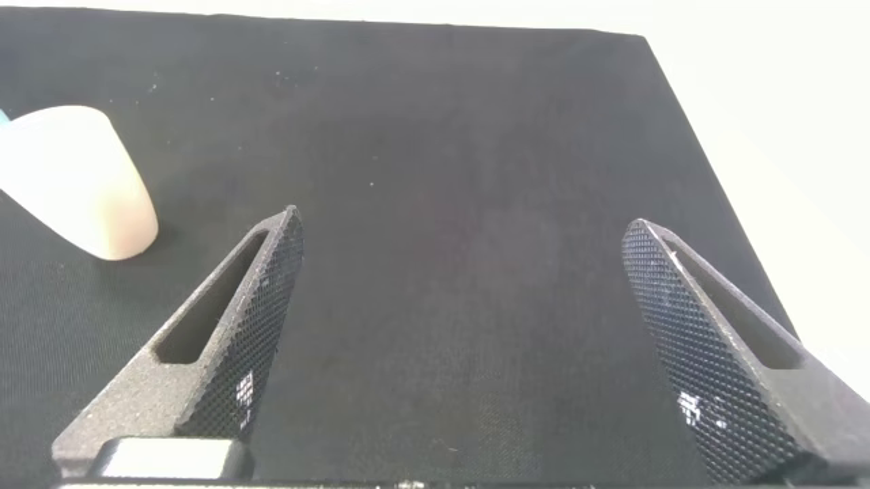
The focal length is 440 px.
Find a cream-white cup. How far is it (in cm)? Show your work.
Location: (75, 177)
Opposite edges: (34, 111), (108, 259)
Size in the image = √((108 − 34)² + (259 − 111)²) = 165 px
Physical size ≈ 11.3 cm
Distance from the camera = focal length × physical size ÷ size in the image = 440 × 11.3 ÷ 165 = 30.1 cm
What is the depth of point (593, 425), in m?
0.278
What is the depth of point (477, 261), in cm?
36.1
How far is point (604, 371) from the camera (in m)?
0.302
